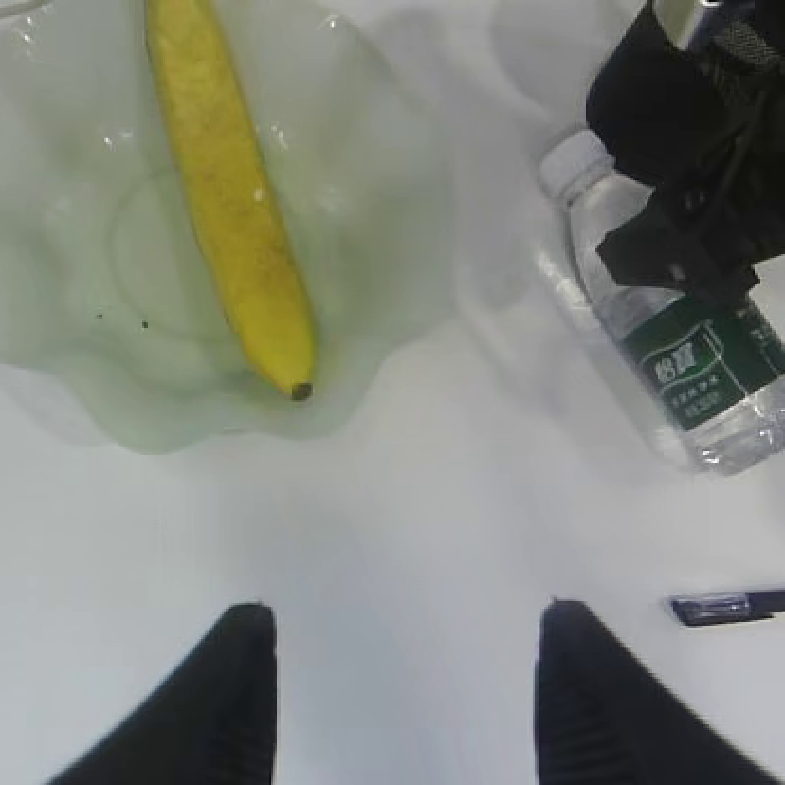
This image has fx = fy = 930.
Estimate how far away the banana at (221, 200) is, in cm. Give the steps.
Real size ≈ 3.8 cm
Opposite edges: (189, 211), (271, 185)
Size in the image = √((271 - 189)² + (211 - 185)²) = 86 px
Distance from the camera = focal length × real size / size in the image = 930 × 3.8 / 86 = 41.1 cm
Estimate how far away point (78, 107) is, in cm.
41.8
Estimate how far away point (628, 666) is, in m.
0.10
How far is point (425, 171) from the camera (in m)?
0.42
